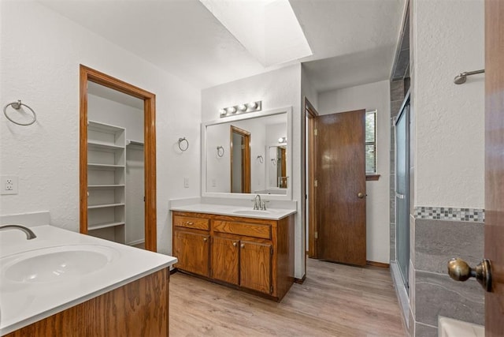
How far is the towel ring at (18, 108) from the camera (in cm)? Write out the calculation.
Opposite edges: (3, 113), (36, 113)
Actual span ≈ 22.1 cm
Span in pixels = 36 - 3 = 33 px
Focal length ≈ 220 px
Depth = focal length · actual span / span in pixels = 220 · 22.1 / 33 = 147.3 cm
